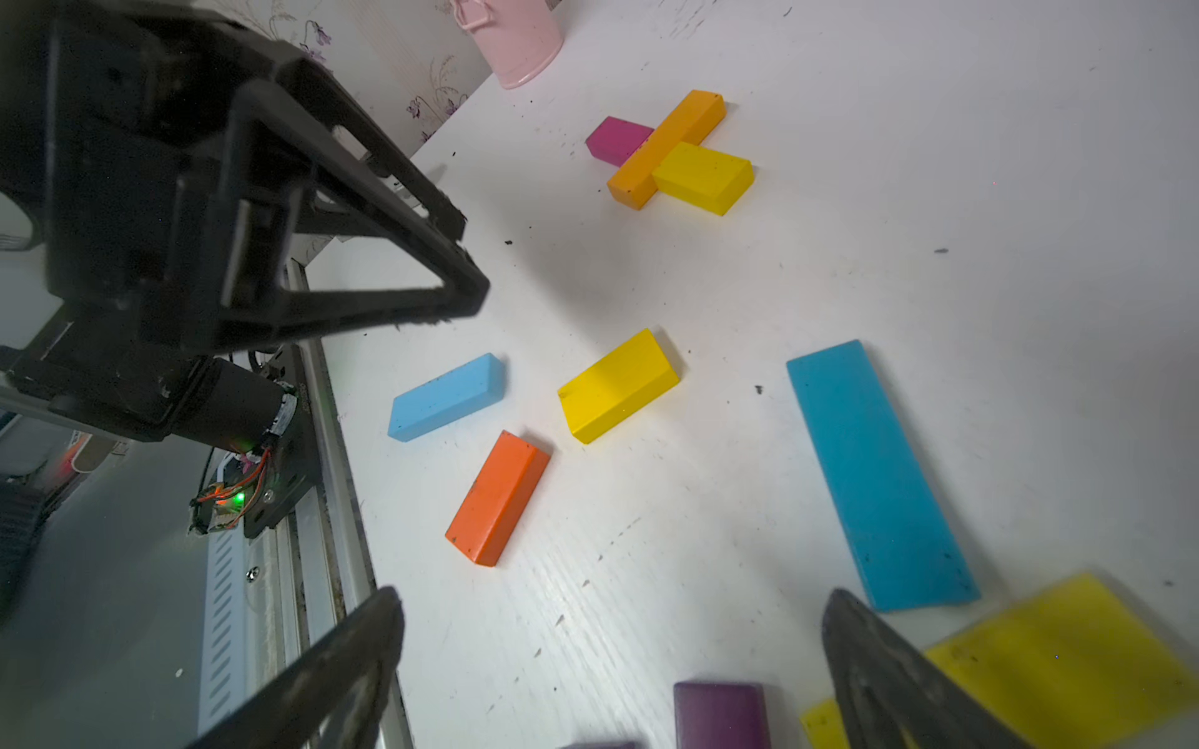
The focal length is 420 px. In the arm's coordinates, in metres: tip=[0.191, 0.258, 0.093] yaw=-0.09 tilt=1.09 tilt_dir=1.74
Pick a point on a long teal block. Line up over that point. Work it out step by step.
Long teal block: at (877, 474)
Spot straight below the gripper: (705, 633)
Error right in the picture ~ 0.070 m
Error up in the picture ~ 0.044 m
Picture right, in the arm's axes = (cos(yaw), sin(yaw)) = (cos(-0.09), sin(-0.09)) = (0.996, -0.090)
Picture up, in the arm's axes = (-sin(yaw), cos(yaw)) = (0.090, 0.996)
Move = error right * picture right + error up * picture up = 0.070 * (0.996, -0.090) + 0.044 * (0.090, 0.996) = (0.074, 0.038) m
New position = tip + move = (0.191, 0.258) + (0.074, 0.038) = (0.265, 0.296) m
Length of the move = sqrt(0.074**2 + 0.038**2) = 0.083 m
Lined up before moving (within 0.02 m)? 0.083 >= 0.02, so no
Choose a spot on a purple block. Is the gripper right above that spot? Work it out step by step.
Purple block: at (720, 714)
Spot straight below the gripper: (705, 633)
Error right in the picture ~ 0.005 m
Error up in the picture ~ -0.022 m
Picture right, in the arm's axes = (cos(yaw), sin(yaw)) = (cos(-0.09), sin(-0.09)) = (0.996, -0.090)
Picture up, in the arm's axes = (-sin(yaw), cos(yaw)) = (0.090, 0.996)
Move = error right * picture right + error up * picture up = 0.005 * (0.996, -0.090) + (-0.022) * (0.090, 0.996) = (0.003, -0.022) m
New position = tip + move = (0.191, 0.258) + (0.003, -0.022) = (0.194, 0.236) m
Length of the move = sqrt(0.003**2 + (-0.022)**2) = 0.022 m
Lined up (within 0.02 m)? 0.022 >= 0.02, so no
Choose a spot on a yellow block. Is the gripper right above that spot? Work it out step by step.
Yellow block: at (1065, 655)
Spot straight below the gripper: (705, 633)
Error right in the picture ~ 0.098 m
Error up in the picture ~ -0.006 m
Picture right, in the arm's axes = (cos(yaw), sin(yaw)) = (cos(-0.09), sin(-0.09)) = (0.996, -0.090)
Picture up, in the arm's axes = (-sin(yaw), cos(yaw)) = (0.090, 0.996)
Move = error right * picture right + error up * picture up = 0.098 * (0.996, -0.090) + (-0.006) * (0.090, 0.996) = (0.097, -0.015) m
New position = tip + move = (0.191, 0.258) + (0.097, -0.015) = (0.288, 0.243) m
Length of the move = sqrt(0.097**2 + (-0.015)**2) = 0.098 m
Lined up (within 0.02 m)? 0.098 >= 0.02, so no
